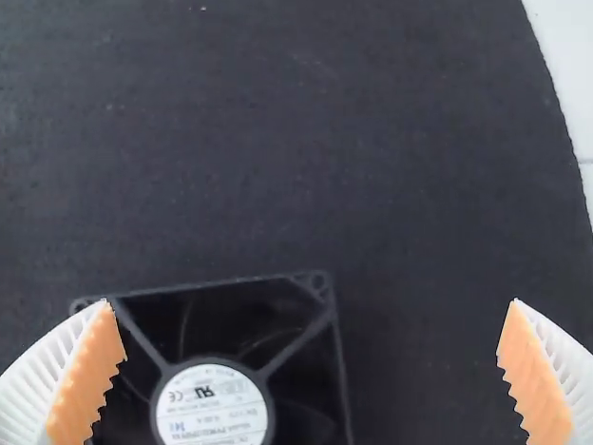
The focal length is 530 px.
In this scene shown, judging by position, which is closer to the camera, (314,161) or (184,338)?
(184,338)

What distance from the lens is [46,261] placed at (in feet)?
0.676

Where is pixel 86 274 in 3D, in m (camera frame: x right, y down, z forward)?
(-0.090, 0.022, 0.207)

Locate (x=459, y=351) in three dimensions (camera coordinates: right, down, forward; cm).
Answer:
(7.2, 5.7, 21.6)

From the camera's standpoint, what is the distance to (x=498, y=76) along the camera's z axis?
259 millimetres

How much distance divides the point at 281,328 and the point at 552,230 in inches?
5.72

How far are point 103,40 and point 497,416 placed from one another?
0.877 ft

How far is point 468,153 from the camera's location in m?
0.242

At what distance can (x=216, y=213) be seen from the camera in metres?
0.221

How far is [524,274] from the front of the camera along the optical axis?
0.751 feet

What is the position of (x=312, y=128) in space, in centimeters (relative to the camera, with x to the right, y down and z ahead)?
(0.7, -4.3, 23.6)

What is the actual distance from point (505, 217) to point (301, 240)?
0.100 metres

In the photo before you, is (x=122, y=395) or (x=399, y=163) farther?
(x=399, y=163)

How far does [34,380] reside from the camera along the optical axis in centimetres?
9.6

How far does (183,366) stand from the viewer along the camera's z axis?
16.9 centimetres

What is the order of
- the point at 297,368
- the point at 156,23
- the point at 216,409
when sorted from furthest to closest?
the point at 156,23 > the point at 297,368 > the point at 216,409

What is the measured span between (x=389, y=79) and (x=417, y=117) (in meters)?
0.024

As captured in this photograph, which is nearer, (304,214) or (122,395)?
(122,395)

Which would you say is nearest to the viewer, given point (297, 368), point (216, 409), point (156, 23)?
point (216, 409)

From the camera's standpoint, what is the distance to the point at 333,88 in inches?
9.58

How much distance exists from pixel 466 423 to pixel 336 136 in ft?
0.471

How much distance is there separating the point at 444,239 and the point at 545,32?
173 mm

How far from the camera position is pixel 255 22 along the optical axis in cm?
24.9
